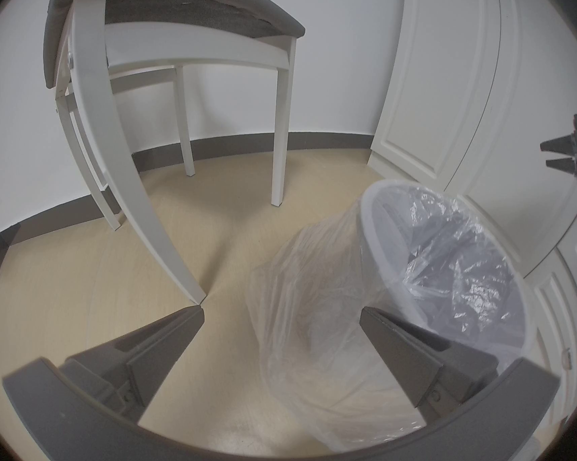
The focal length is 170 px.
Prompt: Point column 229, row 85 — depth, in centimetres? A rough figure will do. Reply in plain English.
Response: Measured from the camera, point column 229, row 85 is 52 centimetres away.

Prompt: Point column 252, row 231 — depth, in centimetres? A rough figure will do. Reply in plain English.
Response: Measured from the camera, point column 252, row 231 is 43 centimetres away.

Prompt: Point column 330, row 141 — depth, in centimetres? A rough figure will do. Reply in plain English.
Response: Measured from the camera, point column 330, row 141 is 88 centimetres away.

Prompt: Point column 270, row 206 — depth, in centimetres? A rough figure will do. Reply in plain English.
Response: Measured from the camera, point column 270, row 206 is 51 centimetres away.

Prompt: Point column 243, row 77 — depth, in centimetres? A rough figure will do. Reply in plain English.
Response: Measured from the camera, point column 243, row 77 is 51 centimetres away.

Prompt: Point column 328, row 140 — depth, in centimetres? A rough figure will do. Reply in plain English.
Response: Measured from the camera, point column 328, row 140 is 87 centimetres away.

